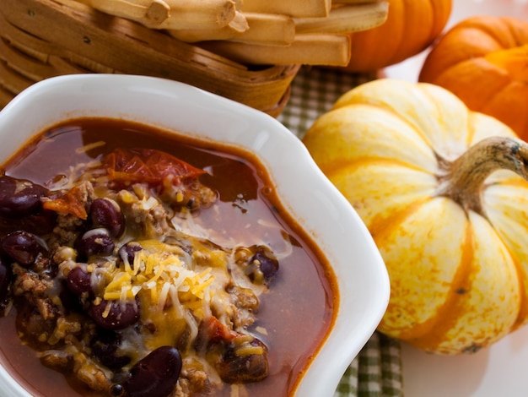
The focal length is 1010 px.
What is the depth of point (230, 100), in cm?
34.4
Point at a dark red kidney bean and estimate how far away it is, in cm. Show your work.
Pixel: (115, 314)
Edge pixels: (89, 314), (138, 314)
Size in pixels = 138 - 89 = 49 px
True size ≈ 1.3 cm
Distance from the camera = focal length · true size / size in pixels = 1010 · 1.3 / 49 = 26.8 cm
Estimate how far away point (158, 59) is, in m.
0.337
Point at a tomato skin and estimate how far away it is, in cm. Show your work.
Pixel: (147, 166)
Edge pixels: (103, 163), (204, 171)
Size in pixels = √((204 - 103)² + (171 - 163)²) = 101 px
True size ≈ 3.2 cm
Distance from the camera = focal length · true size / size in pixels = 1010 · 3.2 / 101 = 32.0 cm
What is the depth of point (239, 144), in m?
0.339
